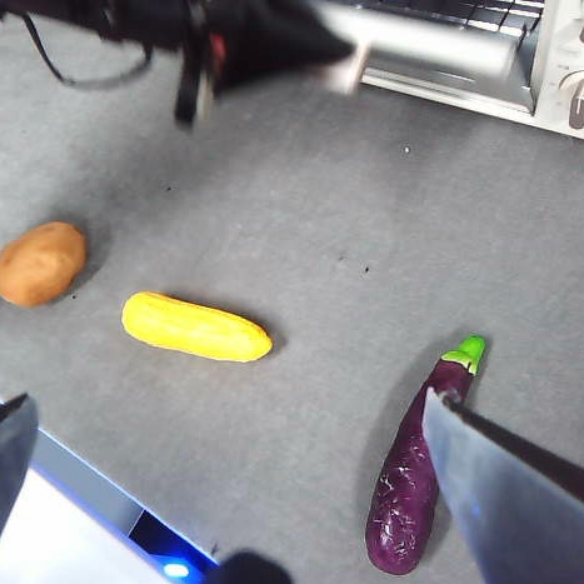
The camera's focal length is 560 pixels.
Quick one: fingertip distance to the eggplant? ~28.6 centimeters
